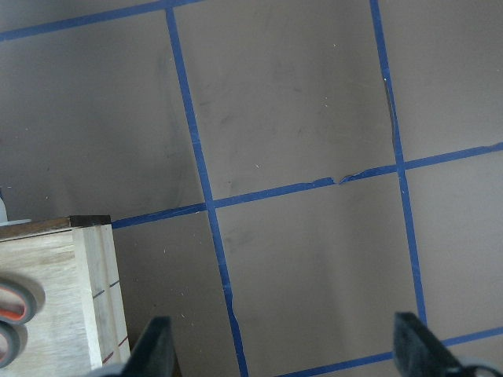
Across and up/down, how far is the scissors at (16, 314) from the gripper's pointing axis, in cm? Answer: left by 22.6 cm; down by 7.2 cm
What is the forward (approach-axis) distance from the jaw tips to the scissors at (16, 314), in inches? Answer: approximately 6.2 in
